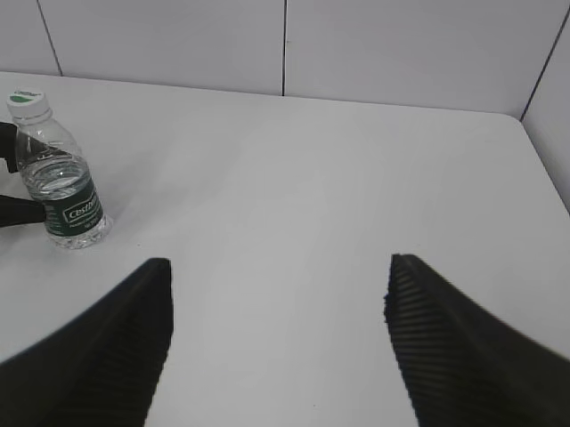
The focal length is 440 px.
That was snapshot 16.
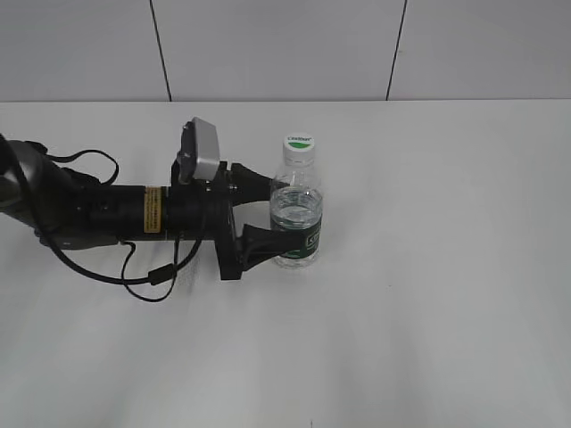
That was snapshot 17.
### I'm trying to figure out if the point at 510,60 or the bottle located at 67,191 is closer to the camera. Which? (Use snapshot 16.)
the bottle located at 67,191

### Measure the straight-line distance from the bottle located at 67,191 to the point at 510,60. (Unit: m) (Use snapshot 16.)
0.641 m

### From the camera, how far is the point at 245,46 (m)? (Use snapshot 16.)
0.711 m

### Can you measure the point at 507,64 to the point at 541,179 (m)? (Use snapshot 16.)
0.191 m

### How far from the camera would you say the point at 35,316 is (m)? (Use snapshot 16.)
0.416 m

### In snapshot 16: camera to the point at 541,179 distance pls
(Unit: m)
0.618 m

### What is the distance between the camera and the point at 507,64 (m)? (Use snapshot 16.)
0.679 m

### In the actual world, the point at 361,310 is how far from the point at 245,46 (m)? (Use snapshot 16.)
0.473 m

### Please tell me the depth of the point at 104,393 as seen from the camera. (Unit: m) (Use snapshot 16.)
0.078 m

